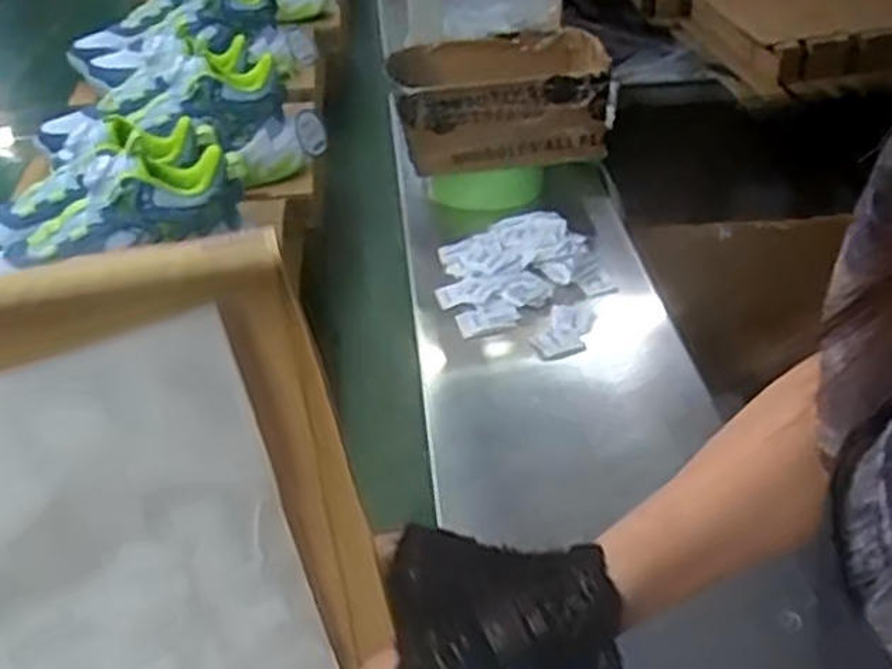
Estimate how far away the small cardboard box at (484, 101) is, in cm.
105.2
